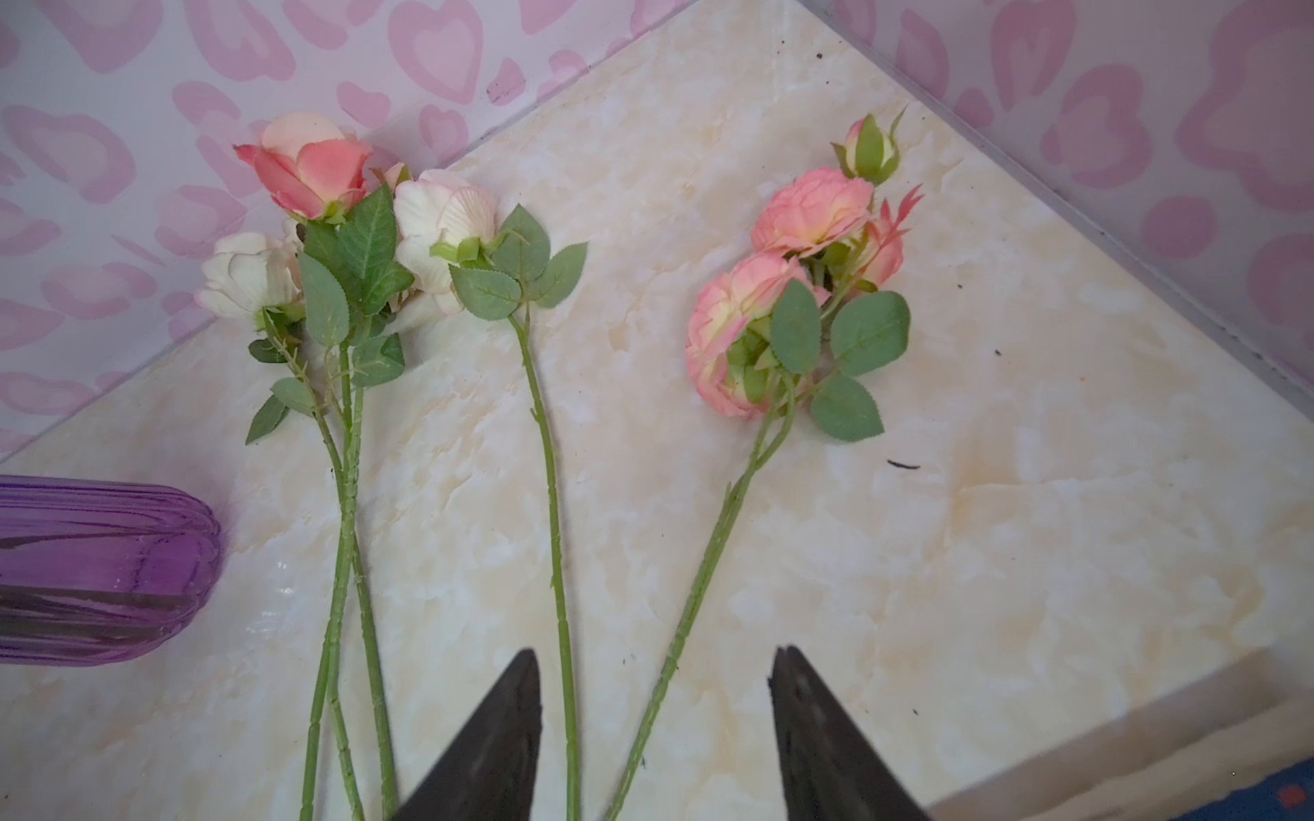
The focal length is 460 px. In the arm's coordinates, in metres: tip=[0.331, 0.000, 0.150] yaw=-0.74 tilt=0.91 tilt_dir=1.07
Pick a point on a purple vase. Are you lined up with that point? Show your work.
Purple vase: pixel (111, 551)
Going straight down, the gripper lands at: (734, 644)
Offset right in the image ≈ -0.357 m
Offset up in the image ≈ 0.046 m
Image right, in the arm's axes = (cos(yaw), sin(yaw)) = (cos(-0.74), sin(-0.74)) = (0.738, -0.674)
Image up, in the arm's axes = (-sin(yaw), cos(yaw)) = (0.674, 0.738)
Move = offset right · image right + offset up · image up = -0.357 · (0.738, -0.674) + 0.046 · (0.674, 0.738) = (-0.232, 0.275) m
New position = tip + move = (0.331, 0.000) + (-0.232, 0.275) = (0.099, 0.275) m
Length of the move = √((-0.232)² + 0.275²) = 0.360 m
Lined up (within 0.02 m)? 0.360 ≥ 0.02, so no
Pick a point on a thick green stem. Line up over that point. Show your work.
Thick green stem: pixel (522, 329)
Going straight down, the gripper lands at: (734, 644)
Offset right in the image ≈ -0.128 m
Offset up in the image ≈ 0.180 m
Image right, in the arm's axes = (cos(yaw), sin(yaw)) = (cos(-0.74), sin(-0.74)) = (0.738, -0.674)
Image up, in the arm's axes = (-sin(yaw), cos(yaw)) = (0.674, 0.738)
Move = offset right · image right + offset up · image up = -0.128 · (0.738, -0.674) + 0.180 · (0.674, 0.738) = (0.027, 0.219) m
New position = tip + move = (0.331, 0.000) + (0.027, 0.219) = (0.358, 0.219) m
Length of the move = √(0.027² + 0.219²) = 0.221 m
Already lined up (within 0.02 m)? 0.221 ≥ 0.02, so no
